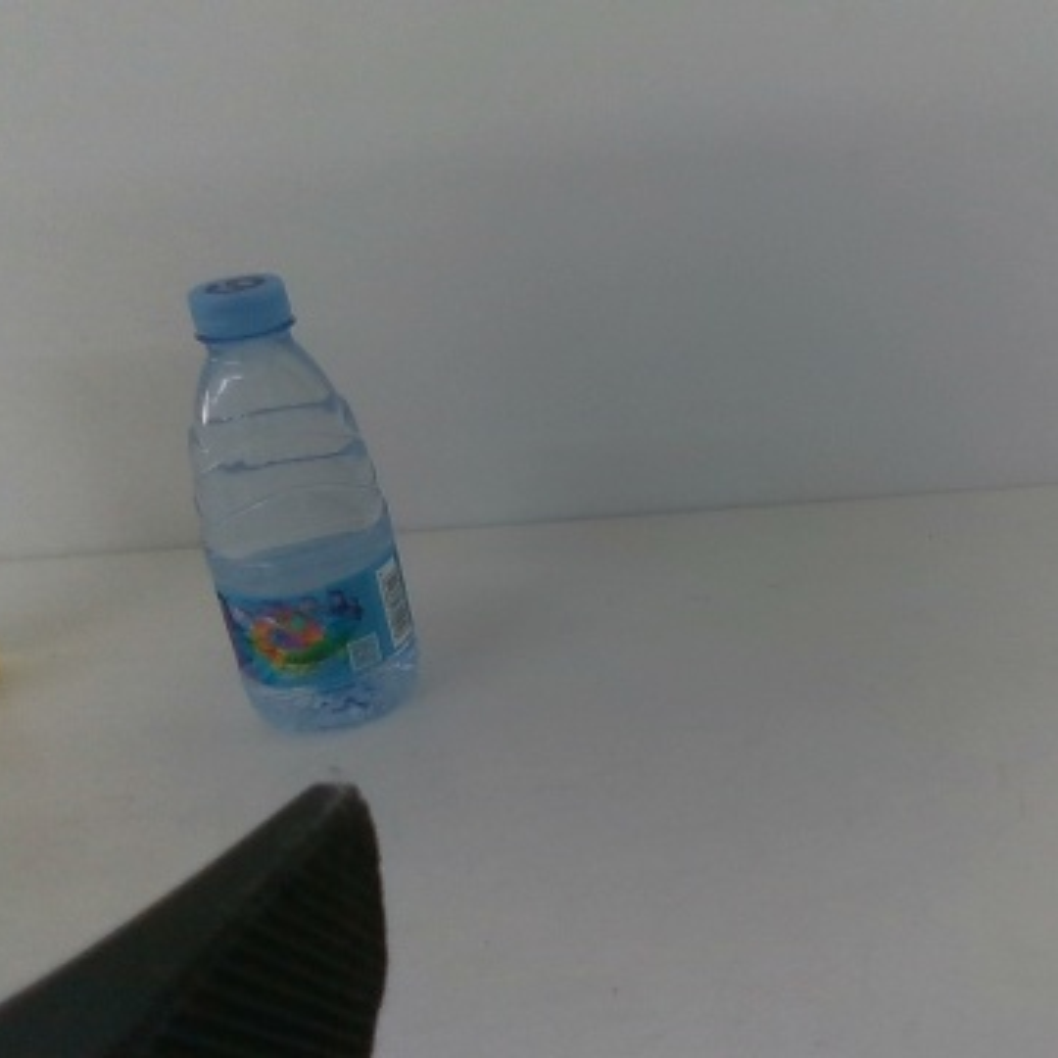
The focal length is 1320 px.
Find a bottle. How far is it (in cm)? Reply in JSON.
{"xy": [292, 509], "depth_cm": 47.5}
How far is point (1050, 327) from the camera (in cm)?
61.6
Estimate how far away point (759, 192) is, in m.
0.592
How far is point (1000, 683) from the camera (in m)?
0.493
